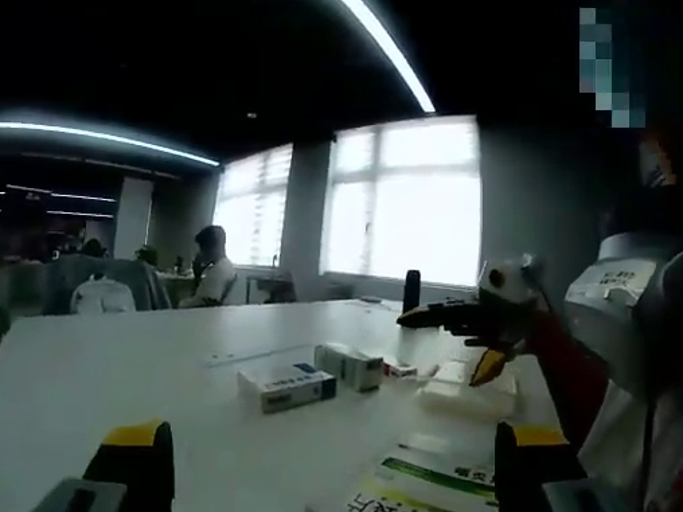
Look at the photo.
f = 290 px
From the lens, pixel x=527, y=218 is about 212.0 cm away.
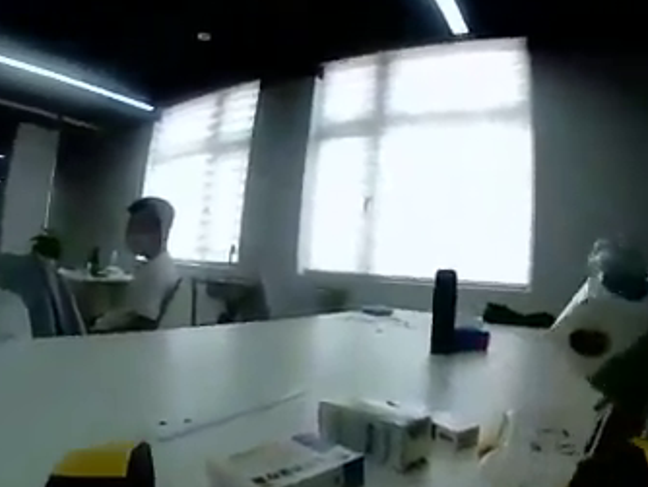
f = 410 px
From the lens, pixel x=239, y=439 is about 43.9 cm away.
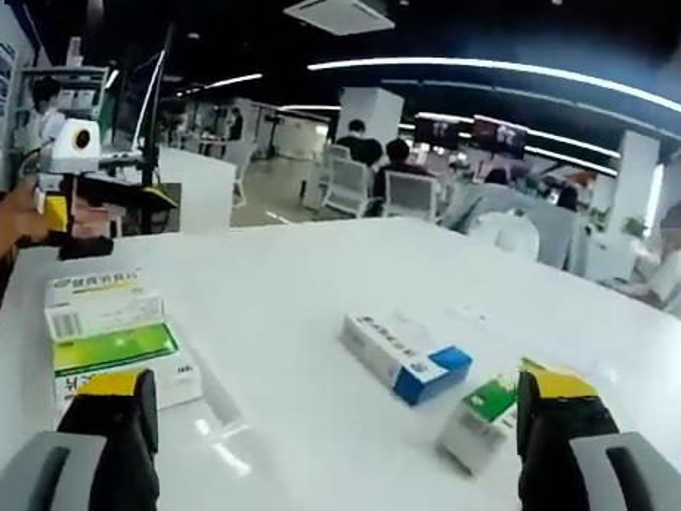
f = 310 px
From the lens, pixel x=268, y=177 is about 480.0 cm away.
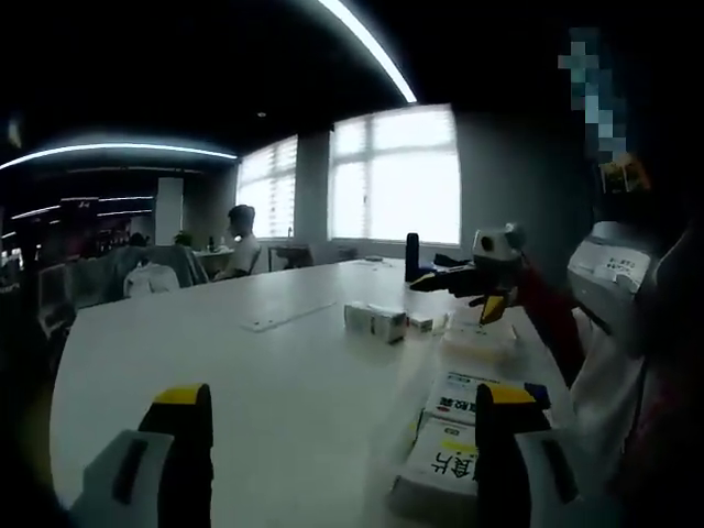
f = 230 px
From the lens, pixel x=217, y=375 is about 28.4 cm away.
